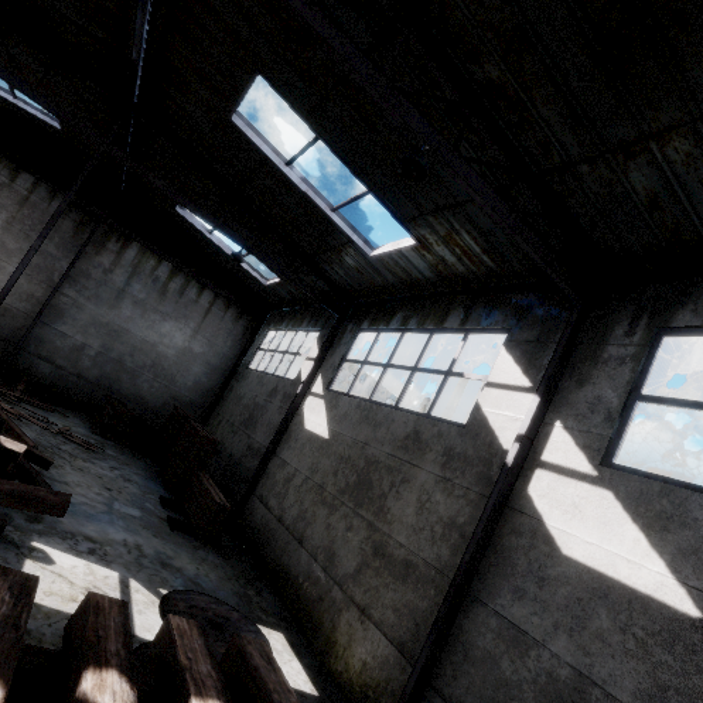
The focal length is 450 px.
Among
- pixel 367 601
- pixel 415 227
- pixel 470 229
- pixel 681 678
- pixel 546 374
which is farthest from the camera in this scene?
pixel 415 227

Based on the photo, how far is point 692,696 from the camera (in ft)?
14.2

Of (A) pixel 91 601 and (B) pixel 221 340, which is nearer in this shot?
(A) pixel 91 601

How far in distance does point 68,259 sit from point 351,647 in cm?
1732

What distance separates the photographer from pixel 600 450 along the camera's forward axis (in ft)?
20.3

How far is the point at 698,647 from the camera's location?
4487 mm

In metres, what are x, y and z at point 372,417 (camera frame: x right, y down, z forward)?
(0.45, 1.56, 10.49)

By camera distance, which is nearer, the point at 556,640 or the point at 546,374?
the point at 556,640

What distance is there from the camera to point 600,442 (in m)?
6.25

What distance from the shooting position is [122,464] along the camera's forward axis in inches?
524

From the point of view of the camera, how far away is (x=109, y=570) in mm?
6909

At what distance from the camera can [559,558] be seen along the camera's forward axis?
5834 millimetres

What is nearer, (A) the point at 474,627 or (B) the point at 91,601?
(B) the point at 91,601

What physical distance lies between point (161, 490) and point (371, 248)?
362 inches

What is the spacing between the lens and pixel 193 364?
19.9 metres

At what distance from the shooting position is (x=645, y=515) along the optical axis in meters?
5.40

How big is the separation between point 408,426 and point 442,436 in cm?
102

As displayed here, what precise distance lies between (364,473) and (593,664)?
528 centimetres

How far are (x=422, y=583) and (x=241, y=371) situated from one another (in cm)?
1474

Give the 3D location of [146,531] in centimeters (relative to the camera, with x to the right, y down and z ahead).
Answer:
(-443, 388, 930)

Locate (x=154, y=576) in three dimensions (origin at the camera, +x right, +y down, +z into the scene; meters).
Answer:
(-3.46, 3.95, 7.55)

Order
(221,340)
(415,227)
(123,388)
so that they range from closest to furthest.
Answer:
(415,227)
(123,388)
(221,340)

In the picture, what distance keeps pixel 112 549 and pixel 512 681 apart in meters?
6.57
